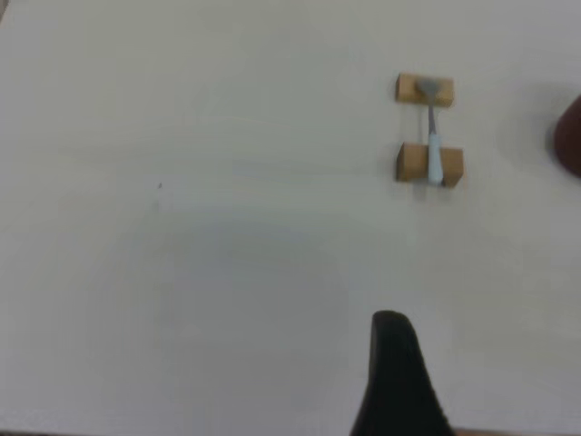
The depth of pixel [440, 197] is 22.2 inches.
Along the camera's viewing axis, pixel [46, 340] is 18.7 inches out.
Pixel [10, 184] has a depth from the camera of 21.0 inches.
The z-distance from the camera to pixel [454, 189] is 22.4 inches.
